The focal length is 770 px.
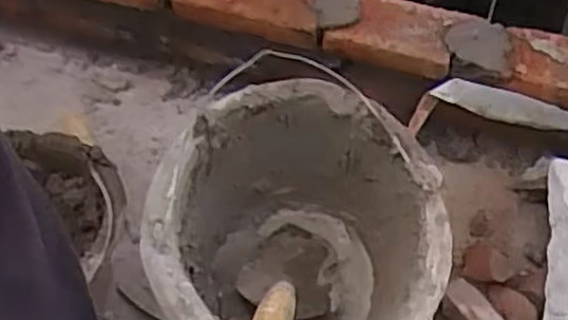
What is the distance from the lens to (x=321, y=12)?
958mm

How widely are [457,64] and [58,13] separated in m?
0.545

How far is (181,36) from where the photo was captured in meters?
1.024

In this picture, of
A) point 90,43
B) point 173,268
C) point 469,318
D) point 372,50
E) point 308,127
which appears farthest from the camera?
point 90,43

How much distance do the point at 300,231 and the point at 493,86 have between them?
30.1 cm

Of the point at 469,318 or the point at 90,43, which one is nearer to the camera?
the point at 469,318

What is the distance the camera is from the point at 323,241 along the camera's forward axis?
2.507 feet

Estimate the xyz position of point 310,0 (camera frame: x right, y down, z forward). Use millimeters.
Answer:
(33, -198, 958)

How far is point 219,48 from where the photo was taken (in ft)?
3.309

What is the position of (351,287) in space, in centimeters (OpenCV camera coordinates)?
(6.4, 12.2, 73.7)

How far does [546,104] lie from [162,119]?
484 millimetres

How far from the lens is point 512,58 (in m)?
0.886

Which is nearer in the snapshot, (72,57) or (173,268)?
(173,268)

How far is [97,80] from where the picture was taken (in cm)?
106.1

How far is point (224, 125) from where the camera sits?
0.675m

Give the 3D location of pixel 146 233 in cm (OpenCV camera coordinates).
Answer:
(-10.5, 5.7, 60.4)

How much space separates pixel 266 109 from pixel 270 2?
12.34 inches

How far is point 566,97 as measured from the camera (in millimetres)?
861

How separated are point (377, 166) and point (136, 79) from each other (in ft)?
1.574

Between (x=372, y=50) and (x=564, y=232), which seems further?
(x=372, y=50)

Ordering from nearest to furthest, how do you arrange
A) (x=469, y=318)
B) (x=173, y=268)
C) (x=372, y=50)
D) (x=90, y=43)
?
(x=173, y=268), (x=469, y=318), (x=372, y=50), (x=90, y=43)

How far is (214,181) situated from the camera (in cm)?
73.6

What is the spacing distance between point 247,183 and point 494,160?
1.210ft
